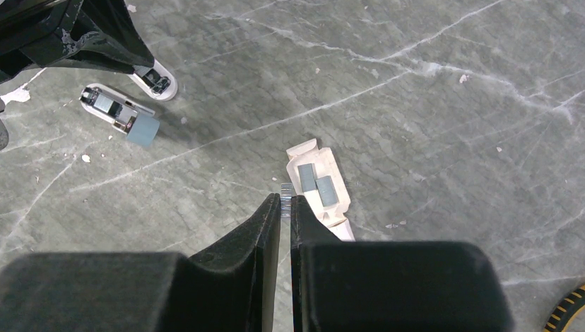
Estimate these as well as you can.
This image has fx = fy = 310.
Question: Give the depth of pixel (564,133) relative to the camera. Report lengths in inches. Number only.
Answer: 11.5

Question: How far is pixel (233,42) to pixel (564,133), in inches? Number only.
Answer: 13.1

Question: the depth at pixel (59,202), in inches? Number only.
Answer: 11.0

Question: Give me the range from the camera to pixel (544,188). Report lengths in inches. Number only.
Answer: 11.6

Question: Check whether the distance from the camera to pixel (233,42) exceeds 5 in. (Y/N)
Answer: Y

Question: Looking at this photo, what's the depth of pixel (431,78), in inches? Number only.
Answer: 11.3

